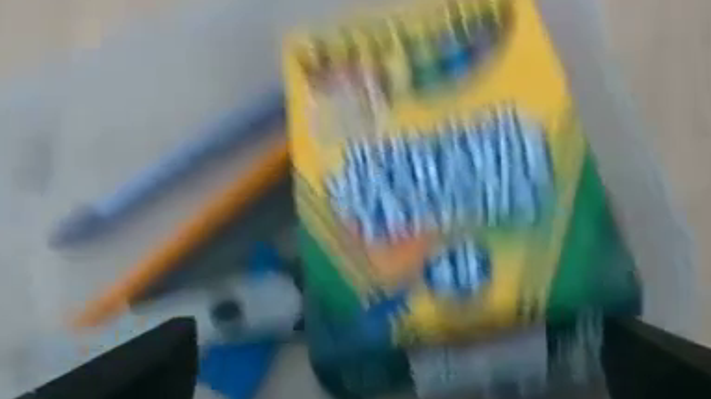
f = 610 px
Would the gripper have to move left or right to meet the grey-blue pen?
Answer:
left
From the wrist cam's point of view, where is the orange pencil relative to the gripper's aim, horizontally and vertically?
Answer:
left by 3.5 cm / up by 0.4 cm
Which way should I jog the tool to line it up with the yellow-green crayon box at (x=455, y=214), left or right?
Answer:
right
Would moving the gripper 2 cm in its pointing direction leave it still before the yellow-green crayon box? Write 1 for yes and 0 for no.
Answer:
1
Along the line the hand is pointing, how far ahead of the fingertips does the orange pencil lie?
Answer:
10.8 cm
